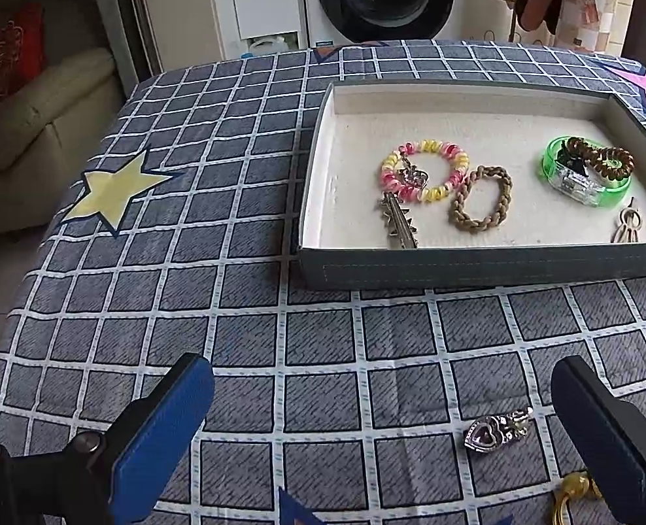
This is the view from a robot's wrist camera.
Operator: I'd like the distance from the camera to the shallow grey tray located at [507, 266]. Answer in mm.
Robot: About 205 millimeters.
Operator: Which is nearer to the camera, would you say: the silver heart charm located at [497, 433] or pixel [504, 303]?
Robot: The silver heart charm located at [497, 433].
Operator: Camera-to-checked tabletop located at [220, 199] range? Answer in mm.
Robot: 306 millimeters, roughly.
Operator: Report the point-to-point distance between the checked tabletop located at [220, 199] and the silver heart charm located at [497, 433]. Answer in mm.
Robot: Somewhere around 250 millimeters.
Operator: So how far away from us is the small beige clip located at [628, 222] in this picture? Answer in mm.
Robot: Estimated at 229 millimeters.
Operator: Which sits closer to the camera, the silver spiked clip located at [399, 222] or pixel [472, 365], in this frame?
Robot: Pixel [472, 365] sits closer.
